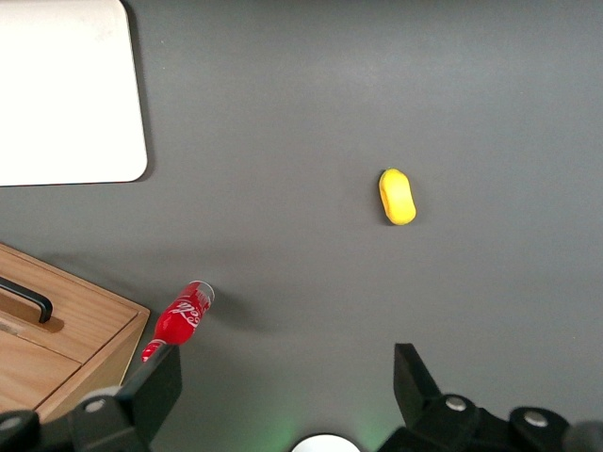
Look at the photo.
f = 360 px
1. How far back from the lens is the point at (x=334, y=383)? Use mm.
659 millimeters.
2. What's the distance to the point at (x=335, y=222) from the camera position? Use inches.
23.0 inches.
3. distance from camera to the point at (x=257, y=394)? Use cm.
66.6 centimeters.
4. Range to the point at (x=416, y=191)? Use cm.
57.0 centimeters.
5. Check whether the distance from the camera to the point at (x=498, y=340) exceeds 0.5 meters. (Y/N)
Y.
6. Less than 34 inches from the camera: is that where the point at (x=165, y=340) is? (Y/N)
Y.
